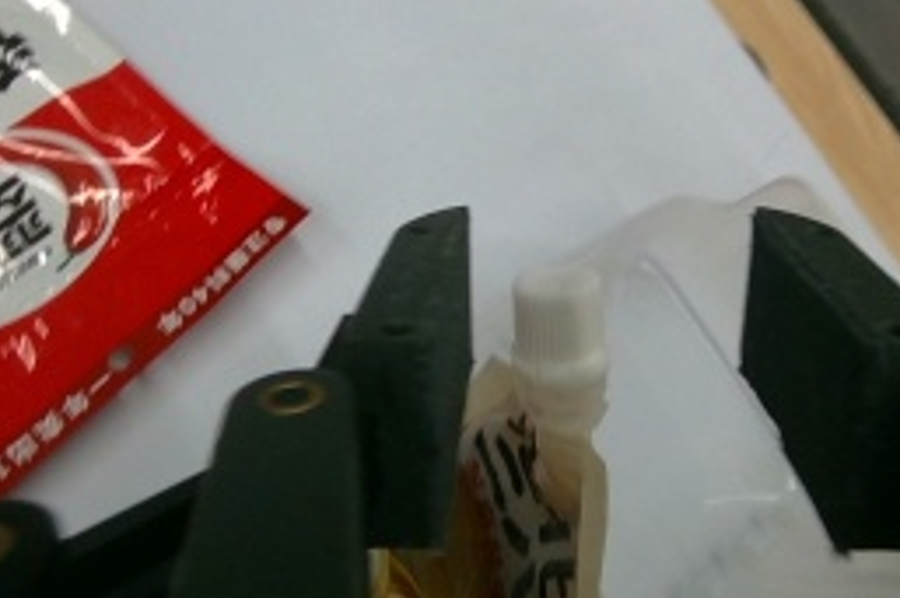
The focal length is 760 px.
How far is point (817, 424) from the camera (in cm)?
7.9
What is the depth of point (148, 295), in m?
0.260
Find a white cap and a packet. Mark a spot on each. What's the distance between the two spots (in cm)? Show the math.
White cap: at (558, 358), depth ≈ 13.7 cm
Packet: at (36, 225), depth ≈ 26.1 cm
Offset across the image ≈ 17.9 cm
Depth offset = 26.1 - 13.7 = 12.4 cm
Total distance = √(offset across the image² + depth offset²) = √(17.9² + 12.4²) = 21.8 cm
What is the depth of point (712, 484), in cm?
31.4
